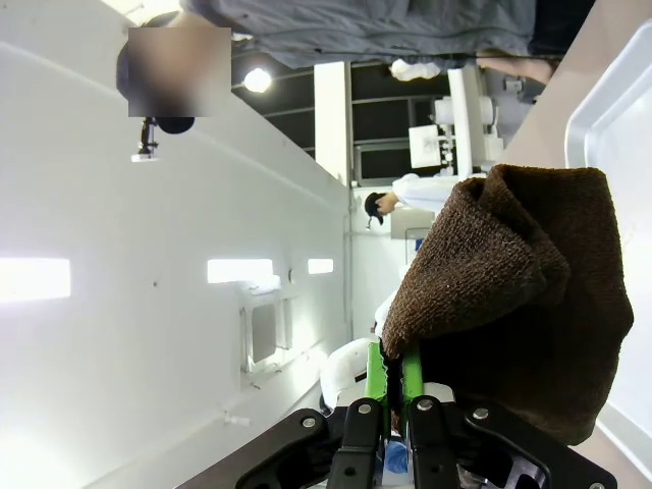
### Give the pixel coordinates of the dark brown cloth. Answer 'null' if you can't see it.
(509, 295)

